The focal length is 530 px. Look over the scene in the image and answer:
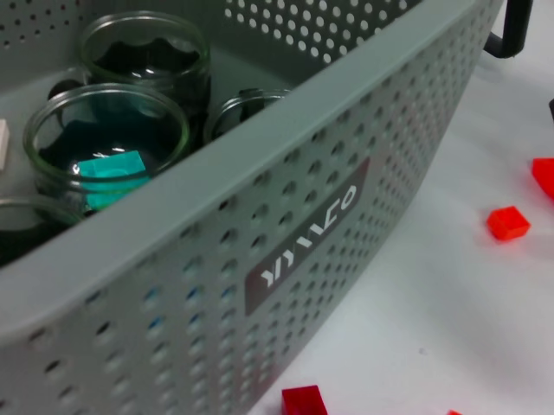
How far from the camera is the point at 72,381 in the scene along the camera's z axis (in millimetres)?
98

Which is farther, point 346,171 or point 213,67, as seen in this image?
point 213,67

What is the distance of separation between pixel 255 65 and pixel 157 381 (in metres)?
0.287

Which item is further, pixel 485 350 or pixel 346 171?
pixel 485 350

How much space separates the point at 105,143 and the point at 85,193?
6.4 cm

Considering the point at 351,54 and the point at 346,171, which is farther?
the point at 346,171

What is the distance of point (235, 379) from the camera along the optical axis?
0.552 feet

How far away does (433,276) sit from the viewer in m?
0.279

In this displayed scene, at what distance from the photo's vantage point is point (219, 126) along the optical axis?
0.901 ft

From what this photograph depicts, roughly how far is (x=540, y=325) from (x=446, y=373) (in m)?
0.061

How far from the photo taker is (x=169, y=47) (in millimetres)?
332

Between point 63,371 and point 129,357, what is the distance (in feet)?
0.054

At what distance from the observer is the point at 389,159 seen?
0.602 ft

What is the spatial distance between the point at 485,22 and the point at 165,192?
17.5cm

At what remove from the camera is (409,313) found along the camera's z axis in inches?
10.29

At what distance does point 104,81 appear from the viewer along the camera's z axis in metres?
0.280

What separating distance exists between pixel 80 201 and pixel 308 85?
6.40 inches

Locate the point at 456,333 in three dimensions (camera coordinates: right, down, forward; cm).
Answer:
(8.9, 5.9, 25.6)

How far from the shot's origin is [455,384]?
238 millimetres

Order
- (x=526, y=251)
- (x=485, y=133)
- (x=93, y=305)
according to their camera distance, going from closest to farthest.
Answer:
(x=93, y=305) → (x=526, y=251) → (x=485, y=133)

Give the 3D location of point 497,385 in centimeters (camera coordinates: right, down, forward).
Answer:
(10.1, 7.8, 23.9)

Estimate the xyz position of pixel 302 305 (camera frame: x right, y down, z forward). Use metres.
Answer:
(0.011, 0.033, 0.186)

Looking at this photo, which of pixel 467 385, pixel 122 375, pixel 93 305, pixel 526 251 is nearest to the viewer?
pixel 93 305
